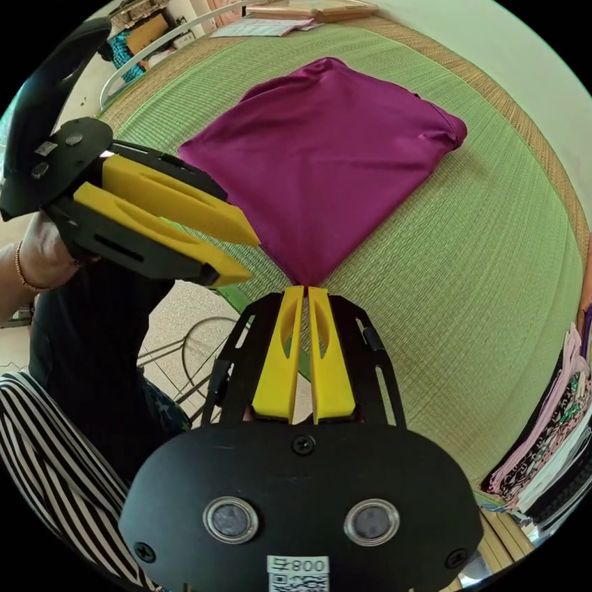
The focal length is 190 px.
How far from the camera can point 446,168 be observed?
0.581 ft

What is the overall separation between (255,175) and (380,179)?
0.435 ft

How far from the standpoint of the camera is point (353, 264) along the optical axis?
180 mm

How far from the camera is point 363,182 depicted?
176mm

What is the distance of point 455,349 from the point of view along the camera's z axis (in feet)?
0.558

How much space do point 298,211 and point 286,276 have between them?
64 mm

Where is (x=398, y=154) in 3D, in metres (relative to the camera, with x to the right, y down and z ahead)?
(0.118, -0.163, 0.171)

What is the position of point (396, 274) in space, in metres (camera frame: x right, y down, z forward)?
(0.099, -0.021, 0.177)

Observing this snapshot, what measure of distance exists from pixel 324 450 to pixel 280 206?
186 mm

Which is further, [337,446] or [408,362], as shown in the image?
[408,362]

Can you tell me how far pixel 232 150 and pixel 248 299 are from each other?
170mm

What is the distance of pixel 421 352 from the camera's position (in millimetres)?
174

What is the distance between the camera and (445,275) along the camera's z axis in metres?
0.174

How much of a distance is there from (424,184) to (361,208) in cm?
10.0

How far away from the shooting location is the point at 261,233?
0.573ft

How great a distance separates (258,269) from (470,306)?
240 mm

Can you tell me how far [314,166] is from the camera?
0.176m

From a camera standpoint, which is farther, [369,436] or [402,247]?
[402,247]

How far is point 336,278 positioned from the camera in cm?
18.2

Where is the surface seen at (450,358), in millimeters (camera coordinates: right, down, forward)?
(173, 70, 170)
